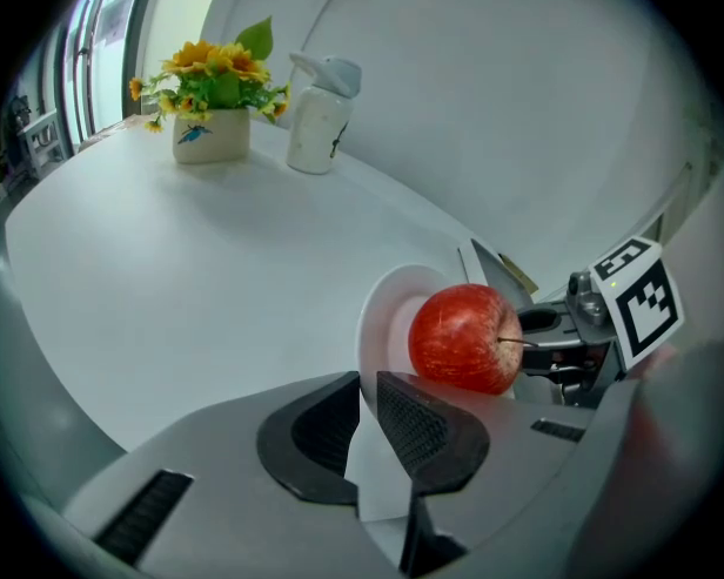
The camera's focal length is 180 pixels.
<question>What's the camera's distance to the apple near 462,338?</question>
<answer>0.117m</answer>
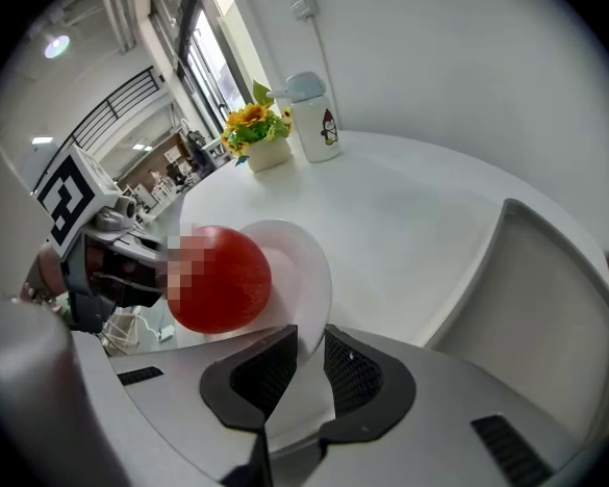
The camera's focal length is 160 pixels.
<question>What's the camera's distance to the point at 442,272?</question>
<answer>0.115m</answer>
